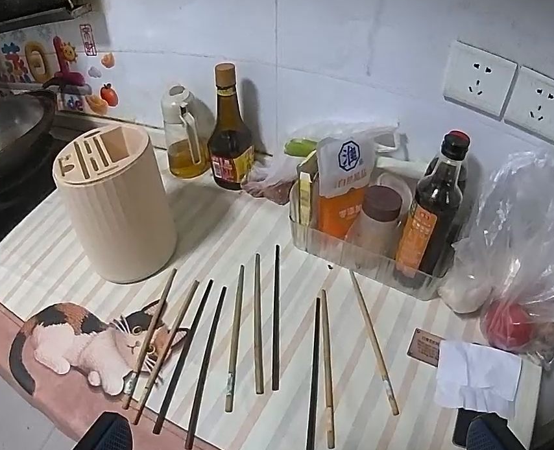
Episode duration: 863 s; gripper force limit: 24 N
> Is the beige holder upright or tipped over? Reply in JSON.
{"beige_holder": "upright"}
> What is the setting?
A kitchen counter
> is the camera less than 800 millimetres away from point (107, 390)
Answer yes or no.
yes
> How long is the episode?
863 s
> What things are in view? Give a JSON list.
["chopsticks", "beige cylindrical holder", "glass oil jug", "sauce bottles", "clear plastic basket", "jar with brown lid", "plastic bags", "wall sockets", "wok", "white tissue or cloth", "cat-print mat"]
